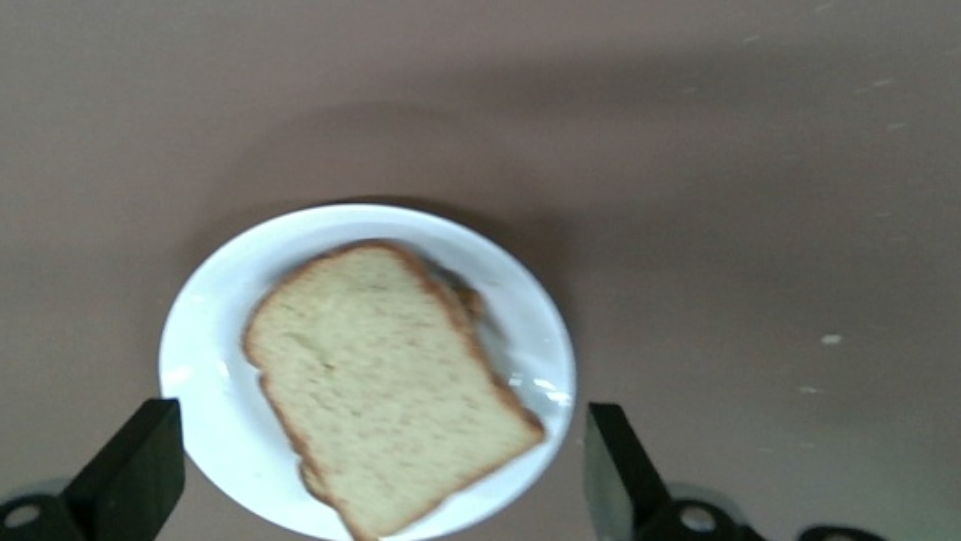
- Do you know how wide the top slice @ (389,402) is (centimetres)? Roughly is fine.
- ~11 cm
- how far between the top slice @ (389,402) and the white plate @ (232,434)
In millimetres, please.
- ~120 mm
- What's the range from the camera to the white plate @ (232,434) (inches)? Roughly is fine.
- ~16 in
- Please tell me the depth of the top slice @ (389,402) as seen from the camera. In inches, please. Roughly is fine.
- ~13 in
